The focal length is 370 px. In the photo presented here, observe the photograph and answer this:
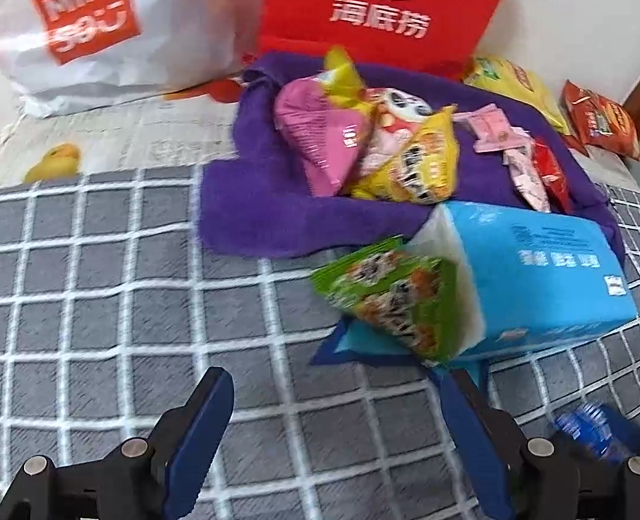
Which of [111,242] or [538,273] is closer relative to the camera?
[538,273]

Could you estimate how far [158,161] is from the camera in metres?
0.261

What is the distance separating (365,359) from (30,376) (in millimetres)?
197

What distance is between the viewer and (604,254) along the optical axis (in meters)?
0.208

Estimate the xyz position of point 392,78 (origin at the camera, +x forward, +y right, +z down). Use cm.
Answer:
(34.7, 7.3, -18.9)

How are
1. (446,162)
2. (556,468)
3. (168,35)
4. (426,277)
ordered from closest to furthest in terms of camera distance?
(556,468) → (426,277) → (446,162) → (168,35)

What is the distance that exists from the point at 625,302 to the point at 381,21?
0.323 metres

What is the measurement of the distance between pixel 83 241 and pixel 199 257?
83mm

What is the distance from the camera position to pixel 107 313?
0.186 meters

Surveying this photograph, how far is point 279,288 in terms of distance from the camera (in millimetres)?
215

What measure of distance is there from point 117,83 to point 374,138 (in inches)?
9.52

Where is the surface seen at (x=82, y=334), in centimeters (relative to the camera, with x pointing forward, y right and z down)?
(17.7, -13.6, 4.0)

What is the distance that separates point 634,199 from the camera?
1.231 feet

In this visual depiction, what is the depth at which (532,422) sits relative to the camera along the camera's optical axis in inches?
7.54

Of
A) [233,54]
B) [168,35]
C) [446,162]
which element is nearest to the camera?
[446,162]

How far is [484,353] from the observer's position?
0.634 ft

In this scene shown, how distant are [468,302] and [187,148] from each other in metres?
0.234

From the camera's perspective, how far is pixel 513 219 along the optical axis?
0.665ft

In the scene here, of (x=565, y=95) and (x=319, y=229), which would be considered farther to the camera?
(x=565, y=95)

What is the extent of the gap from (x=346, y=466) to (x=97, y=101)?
1.211ft

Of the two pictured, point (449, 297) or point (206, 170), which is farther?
point (206, 170)

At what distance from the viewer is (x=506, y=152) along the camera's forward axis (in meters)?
0.321

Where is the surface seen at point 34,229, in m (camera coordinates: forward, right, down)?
(0.198, -0.197, -0.024)
